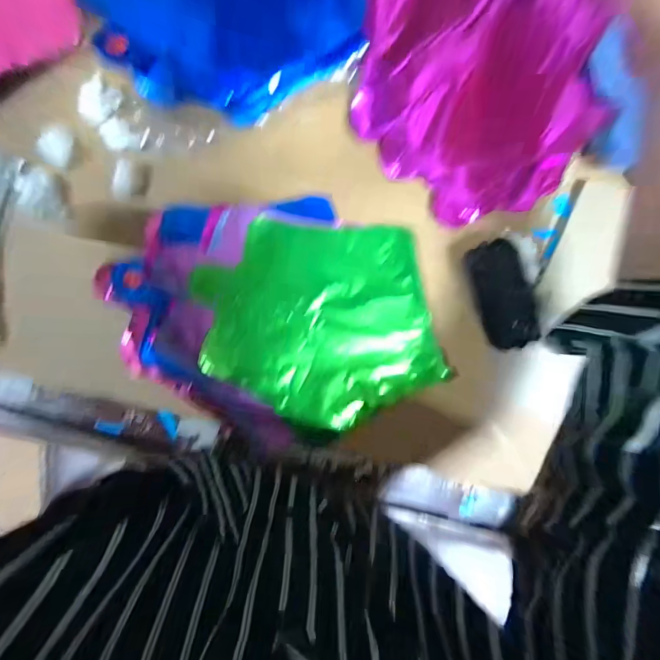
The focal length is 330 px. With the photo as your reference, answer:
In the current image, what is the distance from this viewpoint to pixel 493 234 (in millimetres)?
333

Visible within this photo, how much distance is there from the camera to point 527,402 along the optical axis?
32.8 centimetres

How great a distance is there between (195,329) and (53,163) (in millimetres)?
198

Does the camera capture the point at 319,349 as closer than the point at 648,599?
No

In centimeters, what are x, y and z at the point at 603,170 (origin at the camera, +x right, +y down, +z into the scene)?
(26.9, -15.7, 32.2)

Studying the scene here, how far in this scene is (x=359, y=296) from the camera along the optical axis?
34.2 cm

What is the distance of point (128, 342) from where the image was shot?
1.075ft

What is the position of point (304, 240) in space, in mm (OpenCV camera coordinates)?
(-25, -89, 325)

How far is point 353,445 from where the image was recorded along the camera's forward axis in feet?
1.201

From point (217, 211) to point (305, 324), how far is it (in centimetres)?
14.0

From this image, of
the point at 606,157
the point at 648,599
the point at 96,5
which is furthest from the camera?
the point at 606,157

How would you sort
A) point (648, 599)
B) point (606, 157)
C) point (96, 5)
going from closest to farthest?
point (648, 599) < point (96, 5) < point (606, 157)

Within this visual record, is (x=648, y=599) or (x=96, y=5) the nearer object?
(x=648, y=599)

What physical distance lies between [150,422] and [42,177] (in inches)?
10.05

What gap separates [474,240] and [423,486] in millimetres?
277

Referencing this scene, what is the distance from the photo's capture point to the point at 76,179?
30.7cm

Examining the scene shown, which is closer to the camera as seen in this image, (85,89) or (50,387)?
(85,89)

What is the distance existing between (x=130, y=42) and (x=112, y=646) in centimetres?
42.1

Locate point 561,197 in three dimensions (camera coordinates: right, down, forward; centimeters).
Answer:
(24.1, -13.8, 34.1)

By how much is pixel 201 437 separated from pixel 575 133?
486 mm

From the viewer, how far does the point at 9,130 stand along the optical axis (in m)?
0.300

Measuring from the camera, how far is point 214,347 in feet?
1.097

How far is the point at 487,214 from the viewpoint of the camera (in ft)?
1.115
